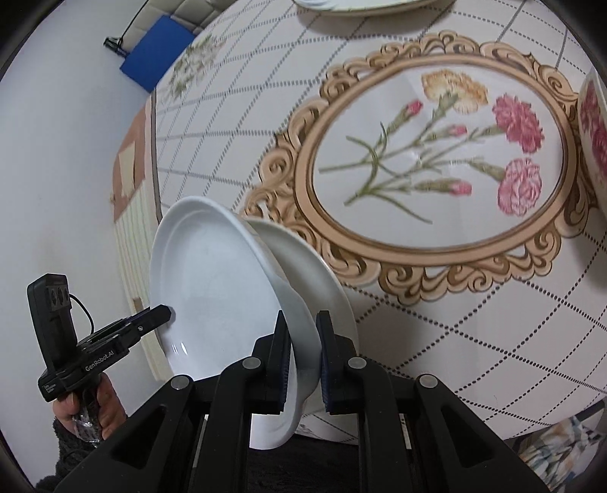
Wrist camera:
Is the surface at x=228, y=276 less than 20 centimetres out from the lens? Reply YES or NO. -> YES
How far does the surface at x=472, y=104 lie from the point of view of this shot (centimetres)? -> 10.9 centimetres
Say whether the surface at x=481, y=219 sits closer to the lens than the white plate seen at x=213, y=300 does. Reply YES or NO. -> YES
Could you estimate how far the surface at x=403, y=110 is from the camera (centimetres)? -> 14.0 centimetres
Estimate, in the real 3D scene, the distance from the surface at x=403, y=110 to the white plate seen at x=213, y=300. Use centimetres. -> 20.8 centimetres
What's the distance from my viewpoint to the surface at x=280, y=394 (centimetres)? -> 6.6 centimetres
